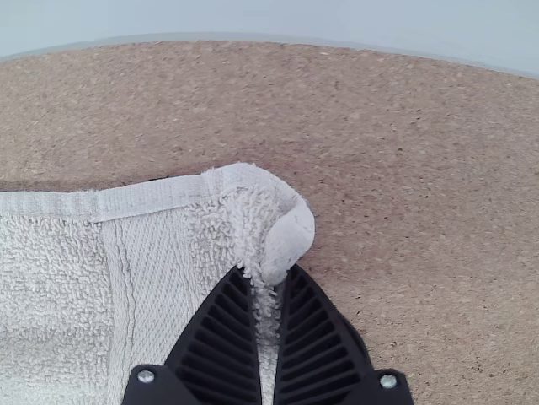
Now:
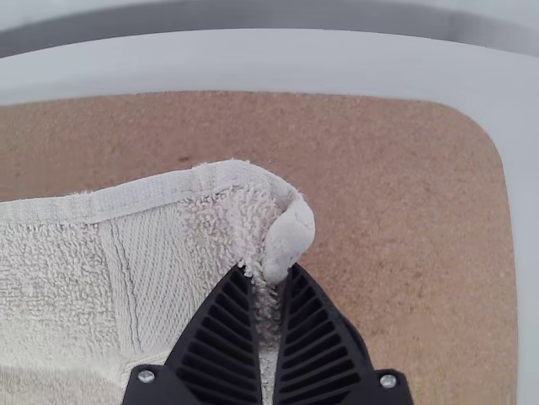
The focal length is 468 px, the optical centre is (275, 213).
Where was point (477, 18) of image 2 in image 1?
out of view
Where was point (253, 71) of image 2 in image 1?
[278, 11]
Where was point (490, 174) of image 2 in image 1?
out of view
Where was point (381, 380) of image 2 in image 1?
on the gripper
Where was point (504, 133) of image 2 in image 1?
out of view
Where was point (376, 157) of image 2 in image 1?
[487, 182]
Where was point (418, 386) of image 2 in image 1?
out of view
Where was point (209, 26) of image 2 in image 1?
out of view
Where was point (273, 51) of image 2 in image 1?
out of view
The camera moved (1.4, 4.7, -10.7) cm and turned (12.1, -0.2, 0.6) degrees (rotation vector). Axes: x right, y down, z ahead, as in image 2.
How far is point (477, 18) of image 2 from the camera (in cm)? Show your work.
Match in image 1: out of view, so can't triangulate
Depth ≈ 55.6 cm
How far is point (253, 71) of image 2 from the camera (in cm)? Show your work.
Match in image 1: (278, 11)
Lens distortion: too large to triangulate
Depth ≈ 26.4 cm
